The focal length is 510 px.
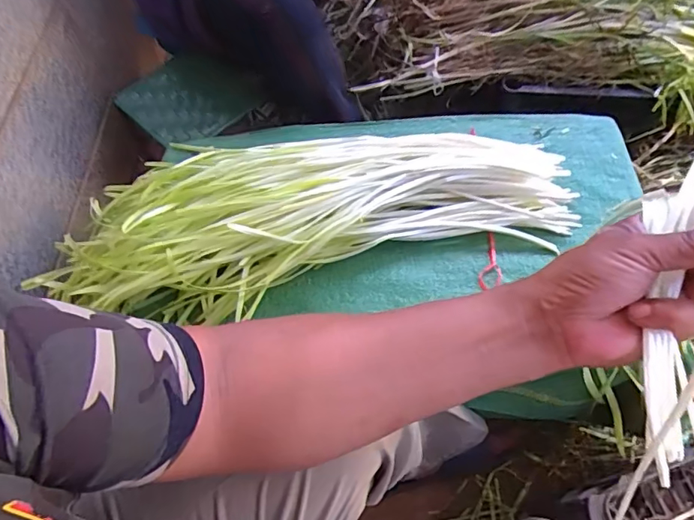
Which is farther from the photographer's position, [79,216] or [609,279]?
[79,216]

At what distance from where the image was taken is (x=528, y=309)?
1.003ft

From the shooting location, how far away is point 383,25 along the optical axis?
1.010 meters

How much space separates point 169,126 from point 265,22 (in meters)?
0.263

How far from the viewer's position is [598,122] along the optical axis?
0.712 m

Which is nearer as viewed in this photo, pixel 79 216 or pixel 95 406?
pixel 95 406

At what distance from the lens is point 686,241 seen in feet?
0.893

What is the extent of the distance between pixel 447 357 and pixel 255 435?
0.131 m

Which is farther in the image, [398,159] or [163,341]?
[398,159]

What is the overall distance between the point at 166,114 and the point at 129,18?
37.4 centimetres

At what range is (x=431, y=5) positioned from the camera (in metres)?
0.931

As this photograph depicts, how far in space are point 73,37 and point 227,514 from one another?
0.955m

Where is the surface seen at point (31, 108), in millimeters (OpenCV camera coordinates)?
(-516, -248, 835)

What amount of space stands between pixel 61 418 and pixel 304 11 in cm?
68.0

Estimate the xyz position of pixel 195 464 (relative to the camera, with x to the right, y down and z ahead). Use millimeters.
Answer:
(-97, 131, 327)

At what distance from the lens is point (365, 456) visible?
37.6 centimetres

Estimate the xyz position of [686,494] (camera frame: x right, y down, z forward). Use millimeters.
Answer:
(359, 249, 540)

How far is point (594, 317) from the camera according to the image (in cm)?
29.3

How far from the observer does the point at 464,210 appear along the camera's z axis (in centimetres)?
62.7

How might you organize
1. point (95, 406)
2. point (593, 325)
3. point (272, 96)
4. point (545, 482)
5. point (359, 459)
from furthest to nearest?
point (272, 96) → point (545, 482) → point (359, 459) → point (593, 325) → point (95, 406)

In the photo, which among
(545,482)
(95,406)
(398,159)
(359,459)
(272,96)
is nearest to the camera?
(95,406)

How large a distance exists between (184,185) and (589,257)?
49.6cm

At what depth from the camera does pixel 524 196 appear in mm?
625
